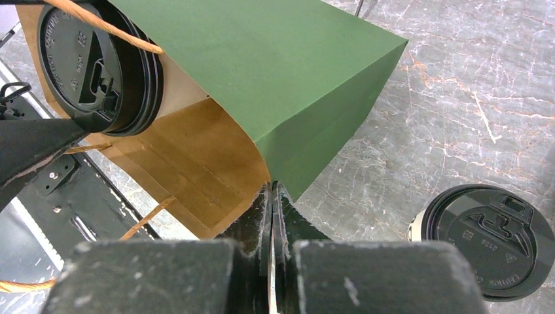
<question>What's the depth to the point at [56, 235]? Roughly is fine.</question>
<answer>around 41 centimeters</answer>
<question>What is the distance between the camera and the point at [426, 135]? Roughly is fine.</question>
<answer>around 35 centimeters</answer>
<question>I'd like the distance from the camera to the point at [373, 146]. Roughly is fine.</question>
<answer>around 36 centimeters</answer>
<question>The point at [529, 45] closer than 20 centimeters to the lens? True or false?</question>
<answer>false</answer>
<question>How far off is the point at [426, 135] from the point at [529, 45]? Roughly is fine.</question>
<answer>around 18 centimeters</answer>
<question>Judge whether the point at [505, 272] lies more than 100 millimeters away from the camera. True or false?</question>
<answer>true</answer>
